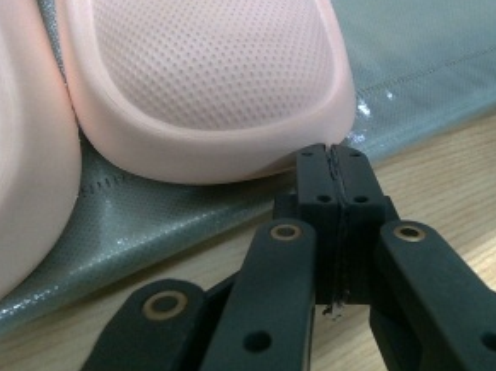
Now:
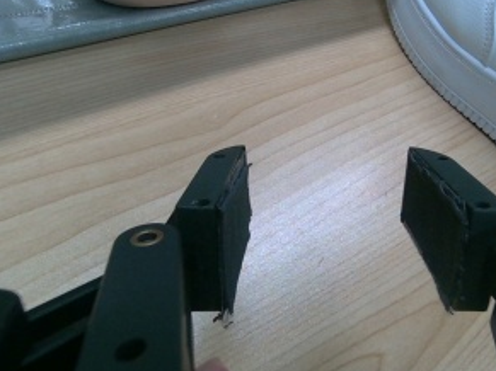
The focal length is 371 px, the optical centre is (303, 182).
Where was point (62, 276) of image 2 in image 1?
out of view
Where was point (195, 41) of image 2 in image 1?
out of view
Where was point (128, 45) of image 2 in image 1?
out of view
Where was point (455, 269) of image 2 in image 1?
on the gripper
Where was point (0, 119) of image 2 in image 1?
out of view
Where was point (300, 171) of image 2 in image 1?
out of view
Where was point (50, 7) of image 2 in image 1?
out of view
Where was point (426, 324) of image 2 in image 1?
out of view
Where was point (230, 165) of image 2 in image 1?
on the gripper
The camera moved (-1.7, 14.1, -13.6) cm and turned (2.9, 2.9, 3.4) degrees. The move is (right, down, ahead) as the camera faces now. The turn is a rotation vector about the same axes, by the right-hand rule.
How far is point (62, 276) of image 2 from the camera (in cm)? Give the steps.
Same point in image 1: out of view, so can't triangulate
Estimated depth ≈ 13.0 cm
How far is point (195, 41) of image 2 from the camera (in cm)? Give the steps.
Same point in image 1: out of view, so can't triangulate
Estimated depth ≈ 20.7 cm
